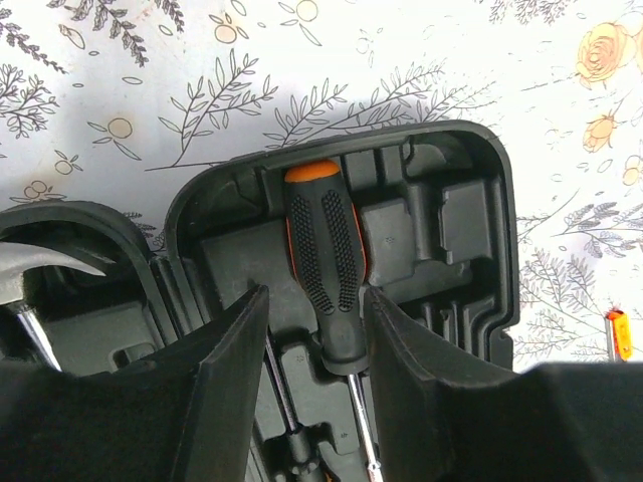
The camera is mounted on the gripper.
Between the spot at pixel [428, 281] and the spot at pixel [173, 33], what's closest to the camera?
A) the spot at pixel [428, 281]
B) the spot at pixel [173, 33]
B
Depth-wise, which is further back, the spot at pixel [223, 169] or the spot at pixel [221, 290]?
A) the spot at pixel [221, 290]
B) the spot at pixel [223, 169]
A
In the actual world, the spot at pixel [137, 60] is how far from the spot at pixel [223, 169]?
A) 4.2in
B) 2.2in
B
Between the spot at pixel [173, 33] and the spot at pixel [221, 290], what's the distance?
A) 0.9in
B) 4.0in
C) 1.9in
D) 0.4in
B
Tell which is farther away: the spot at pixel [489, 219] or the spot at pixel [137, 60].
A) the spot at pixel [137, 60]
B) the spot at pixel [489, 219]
B
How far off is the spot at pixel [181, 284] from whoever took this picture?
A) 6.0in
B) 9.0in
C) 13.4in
A
